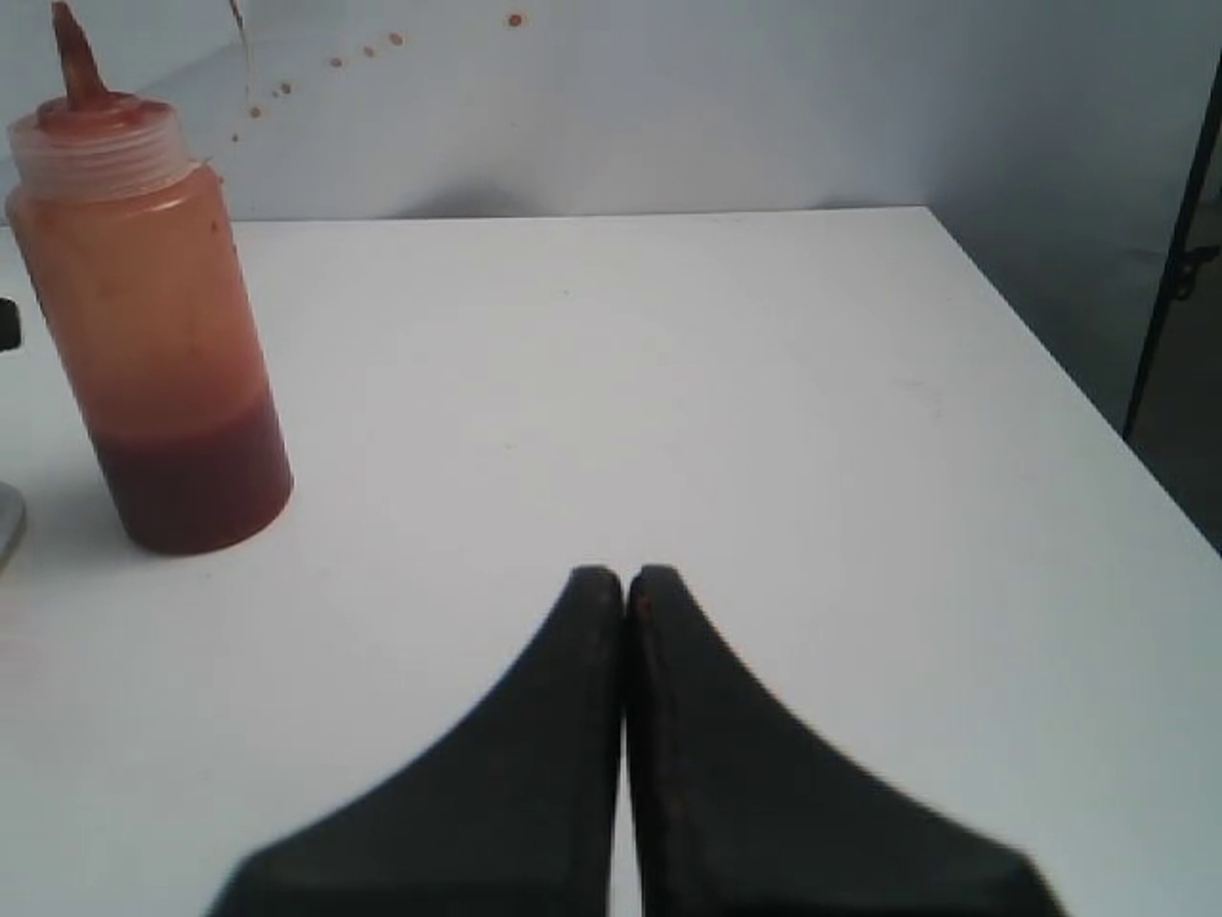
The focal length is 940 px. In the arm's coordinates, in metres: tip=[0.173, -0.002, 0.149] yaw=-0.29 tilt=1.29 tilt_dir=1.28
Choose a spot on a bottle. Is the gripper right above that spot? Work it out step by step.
Bottle: pixel (165, 323)
Spot straight below the gripper: below the image
Gap right in the image ≈ -0.166 m
Gap up in the image ≈ 0.231 m
Image right, in the arm's axes = (cos(yaw), sin(yaw)) = (cos(-0.29), sin(-0.29)) = (0.958, -0.286)
Image up, in the arm's axes = (-sin(yaw), cos(yaw)) = (0.286, 0.958)
Move = gap right * image right + gap up * image up = -0.166 * (0.958, -0.286) + 0.231 * (0.286, 0.958) = (-0.093, 0.269) m
New position = tip + move = (0.173, -0.002) + (-0.093, 0.269) = (0.080, 0.267) m
Length of the move = sqrt((-0.093)^2 + 0.269^2) = 0.285 m
Lined up (within 0.02 m)? 0.285 >= 0.02, so no
